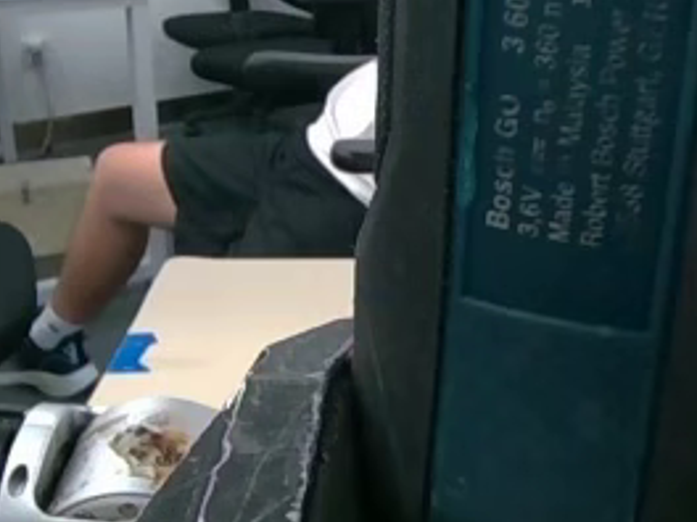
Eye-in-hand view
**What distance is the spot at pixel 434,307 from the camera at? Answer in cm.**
6.8 cm

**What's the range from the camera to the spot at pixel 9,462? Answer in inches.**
11.9 in

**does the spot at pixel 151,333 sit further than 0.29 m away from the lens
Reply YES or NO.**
YES

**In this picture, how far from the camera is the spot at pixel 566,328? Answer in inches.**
2.5 in

